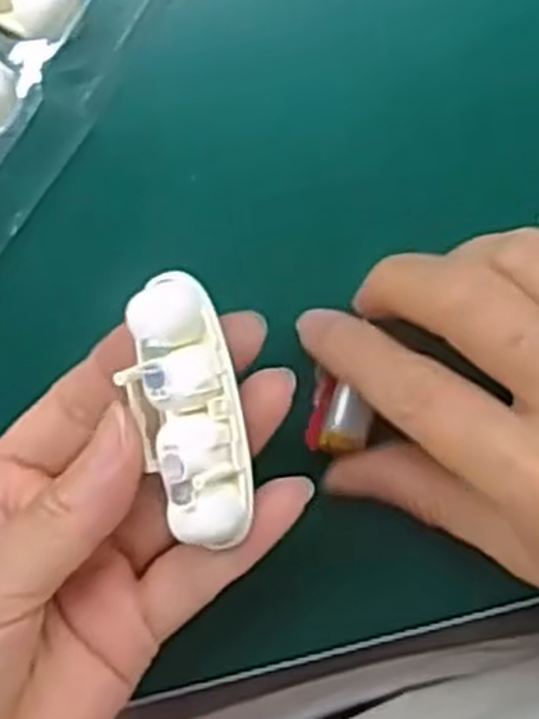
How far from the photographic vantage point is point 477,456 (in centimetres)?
23.4

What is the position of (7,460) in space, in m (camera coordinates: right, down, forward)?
(-0.070, 0.027, 0.268)

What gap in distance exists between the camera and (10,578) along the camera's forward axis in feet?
0.765

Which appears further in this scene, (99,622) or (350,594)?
(350,594)

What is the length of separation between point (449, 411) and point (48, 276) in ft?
0.420

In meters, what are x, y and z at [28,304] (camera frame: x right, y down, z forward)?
(-0.073, -0.017, 0.299)

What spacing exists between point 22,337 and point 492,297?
144 mm

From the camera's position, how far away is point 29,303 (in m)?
0.299

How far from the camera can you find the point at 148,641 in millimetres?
254

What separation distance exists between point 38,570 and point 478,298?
11.9cm

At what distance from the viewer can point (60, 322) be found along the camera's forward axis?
0.306 m

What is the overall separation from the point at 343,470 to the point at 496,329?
0.217 feet

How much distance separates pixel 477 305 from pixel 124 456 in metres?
0.089

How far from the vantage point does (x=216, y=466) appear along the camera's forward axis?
233mm

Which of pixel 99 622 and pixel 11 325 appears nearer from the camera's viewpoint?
pixel 99 622

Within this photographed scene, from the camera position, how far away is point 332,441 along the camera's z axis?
0.897 feet

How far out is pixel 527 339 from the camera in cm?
23.0

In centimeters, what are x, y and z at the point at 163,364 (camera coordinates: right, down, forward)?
(-2.4, 0.1, 23.0)

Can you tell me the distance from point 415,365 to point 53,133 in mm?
123

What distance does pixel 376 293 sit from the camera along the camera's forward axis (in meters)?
0.259
